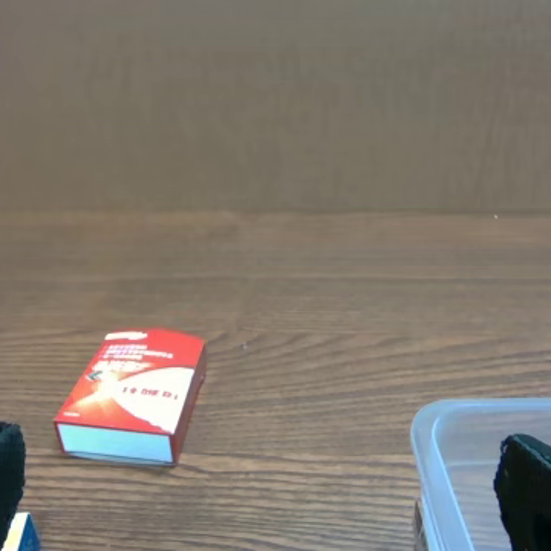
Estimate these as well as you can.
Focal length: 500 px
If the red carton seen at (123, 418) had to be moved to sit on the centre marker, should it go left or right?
Right
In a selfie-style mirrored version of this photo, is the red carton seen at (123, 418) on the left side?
No
